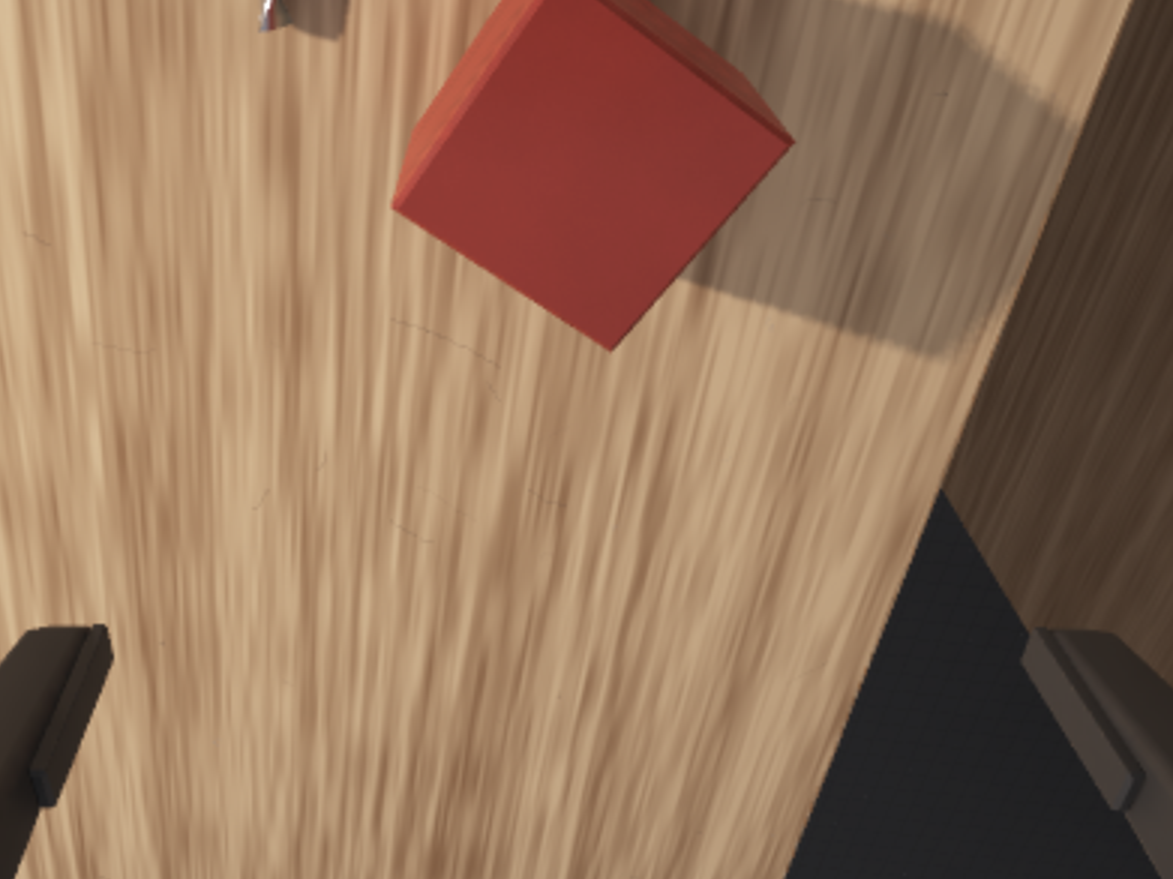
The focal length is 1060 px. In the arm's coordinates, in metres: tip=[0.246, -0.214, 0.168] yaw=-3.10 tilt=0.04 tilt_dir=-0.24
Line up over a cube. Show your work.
Cube: pixel (586, 145)
Where the gripper would land: (543, 225)
Error right in the picture ≈ 0.007 m
Error up in the picture ≈ 0.015 m
Picture right, in the arm's axes = (cos(yaw), sin(yaw)) = (cos(-3.10), sin(-3.10)) = (-0.999, -0.042)
Picture up, in the arm's axes = (-sin(yaw), cos(yaw)) = (0.042, -0.999)
Move = error right · picture right + error up · picture up = 0.007 · (-0.999, -0.042) + 0.015 · (0.042, -0.999) = (-0.006, -0.015) m
Target = tip + move = (0.246, -0.214) + (-0.006, -0.015) = (0.240, -0.229) m
Length of the move = √((-0.006)² + (-0.015)²) = 0.016 m
Lined up before moving (within 0.02 m)? 0.016 < 0.02, so yes
